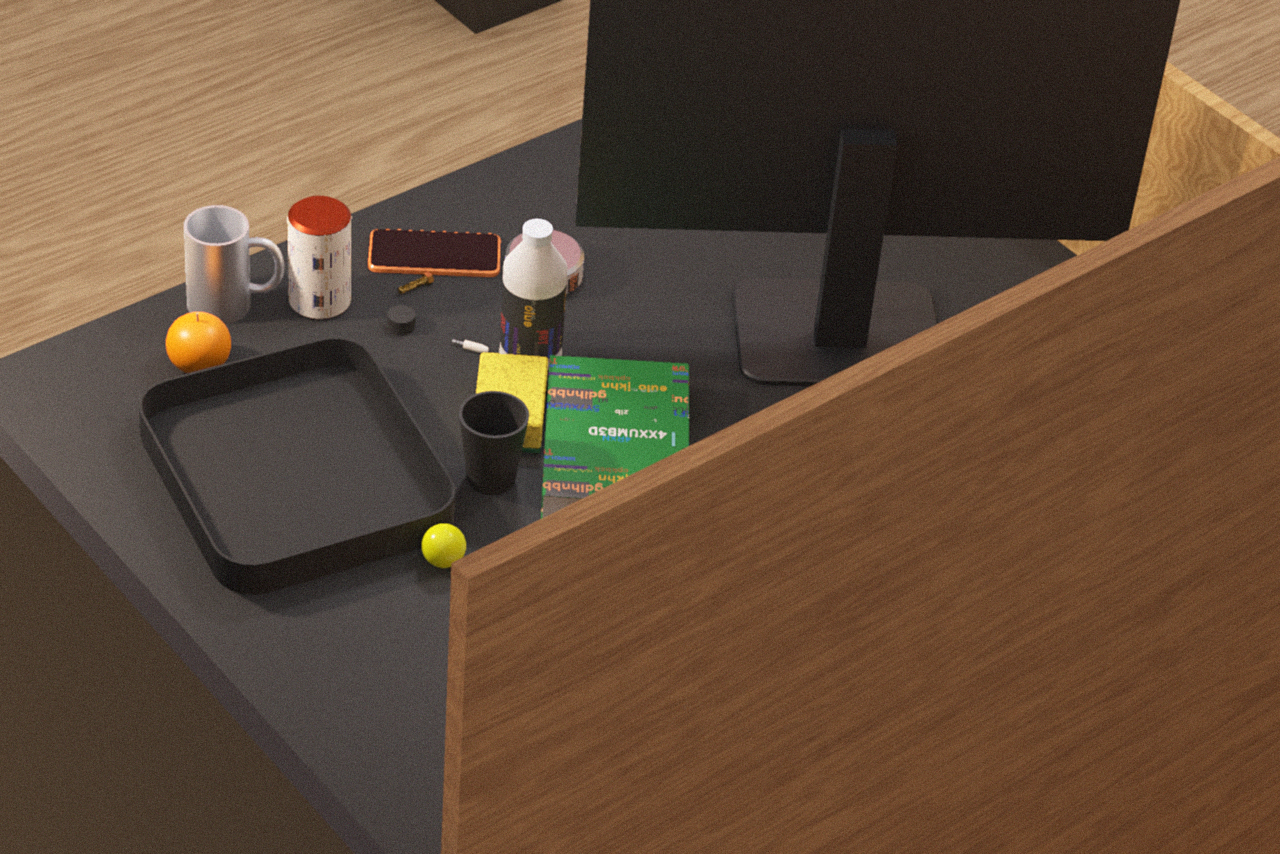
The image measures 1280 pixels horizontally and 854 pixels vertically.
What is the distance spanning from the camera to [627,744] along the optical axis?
7.797ft

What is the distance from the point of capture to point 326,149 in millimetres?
4873

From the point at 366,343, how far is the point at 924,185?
0.609m

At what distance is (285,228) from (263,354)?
163.5cm

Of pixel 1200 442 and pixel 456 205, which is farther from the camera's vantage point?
pixel 456 205

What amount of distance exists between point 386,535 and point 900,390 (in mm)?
764

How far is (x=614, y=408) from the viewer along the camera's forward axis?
309.0 centimetres

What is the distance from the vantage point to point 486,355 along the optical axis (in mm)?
3131

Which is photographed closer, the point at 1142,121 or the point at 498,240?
the point at 1142,121

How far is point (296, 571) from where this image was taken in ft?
9.548

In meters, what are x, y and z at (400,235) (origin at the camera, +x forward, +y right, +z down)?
(3.318, -0.263, -0.210)

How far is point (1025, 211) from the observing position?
314.4cm

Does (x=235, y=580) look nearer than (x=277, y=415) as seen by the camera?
Yes

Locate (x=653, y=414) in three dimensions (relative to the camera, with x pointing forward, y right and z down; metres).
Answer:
(3.087, 0.014, -0.013)

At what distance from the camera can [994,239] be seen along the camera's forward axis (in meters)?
3.397

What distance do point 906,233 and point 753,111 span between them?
0.758 feet

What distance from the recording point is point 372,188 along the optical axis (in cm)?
480.6
